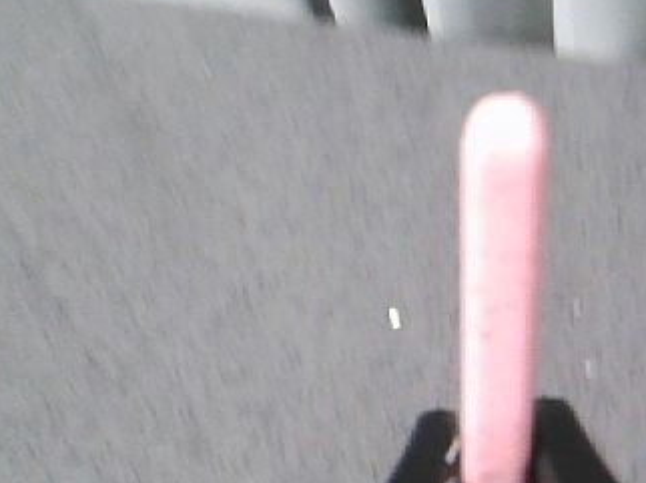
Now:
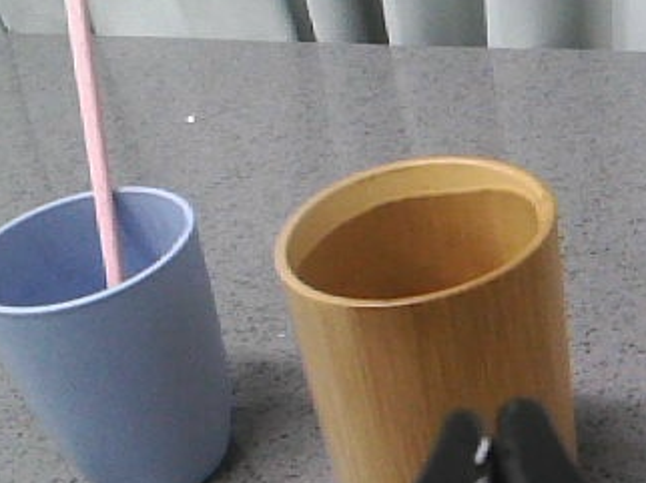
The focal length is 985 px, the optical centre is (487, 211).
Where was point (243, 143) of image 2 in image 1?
[251, 227]
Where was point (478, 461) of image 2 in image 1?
on the gripper
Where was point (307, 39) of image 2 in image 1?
[323, 12]
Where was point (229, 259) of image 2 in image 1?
[242, 472]
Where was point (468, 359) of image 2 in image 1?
out of view
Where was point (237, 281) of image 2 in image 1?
out of view
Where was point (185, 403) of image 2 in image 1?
out of view
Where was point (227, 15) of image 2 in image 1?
out of view
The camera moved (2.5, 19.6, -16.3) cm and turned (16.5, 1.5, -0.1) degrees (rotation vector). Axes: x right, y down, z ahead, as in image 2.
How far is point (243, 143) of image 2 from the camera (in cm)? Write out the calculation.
Same point in image 1: (251, 227)
Lens distortion: small
Without the rotation = (251, 227) rotated by (-16.5, -1.5, 0.1) degrees = (211, 521)
Parallax in y = 521 - 143 = 378 px
Pixels from centre = 521 - 211 = 310 px
Depth = (focal length * move down - pixels from centre * move ahead) / parallax = (985 * 19.6 - 310 * (-16.3)) / 378 = (19306 - (-5053)) / 378 = 24359 / 378 = 64.4 cm
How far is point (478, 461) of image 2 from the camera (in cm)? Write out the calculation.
Same point in image 1: it moves with the camera, so can't triangulate
Depth by eye ≈ 9.7 cm
